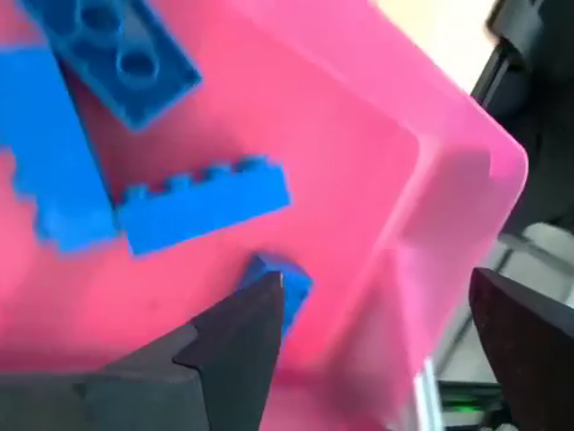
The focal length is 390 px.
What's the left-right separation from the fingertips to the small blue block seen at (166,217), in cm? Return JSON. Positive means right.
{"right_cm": -7.7}
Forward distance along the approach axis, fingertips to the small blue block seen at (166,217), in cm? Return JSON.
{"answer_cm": 4.3}
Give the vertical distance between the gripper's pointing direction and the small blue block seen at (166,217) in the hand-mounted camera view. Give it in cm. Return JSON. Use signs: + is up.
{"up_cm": 0.5}
